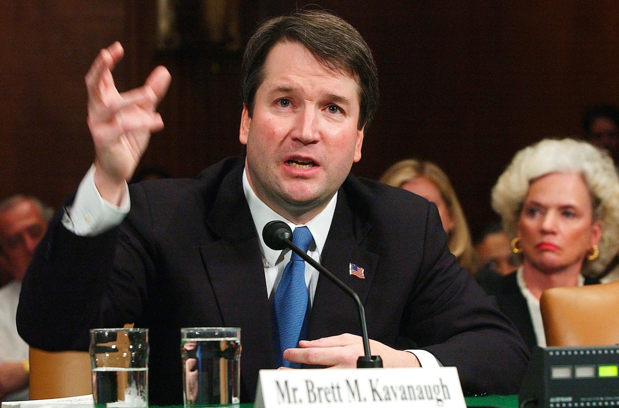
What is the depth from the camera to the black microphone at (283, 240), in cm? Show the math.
Edge pixels: (275, 220), (383, 366)
True span across the view ≈ 20.8 cm
Apparent span = √((383 − 275)² + (366 − 220)²) = 182 px
Focal length ≈ 2860 px
Depth = focal length × true span ÷ apparent span = 2860 × 20.8 ÷ 182 = 326.9 cm
